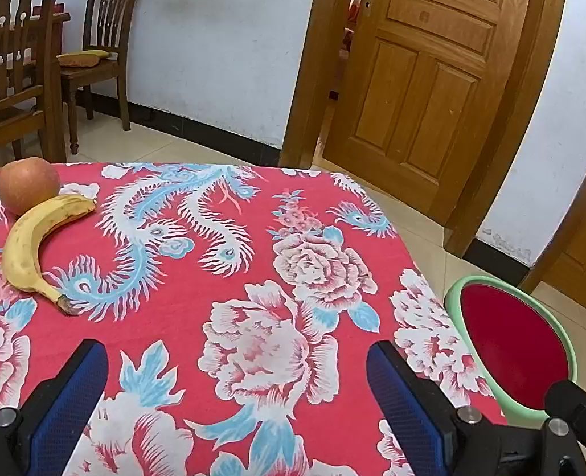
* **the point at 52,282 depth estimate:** 10.5 inches
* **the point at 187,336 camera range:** 10.6 inches
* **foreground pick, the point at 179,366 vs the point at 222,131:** the point at 179,366
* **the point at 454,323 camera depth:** 14.9 inches
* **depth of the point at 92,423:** 7.4 inches
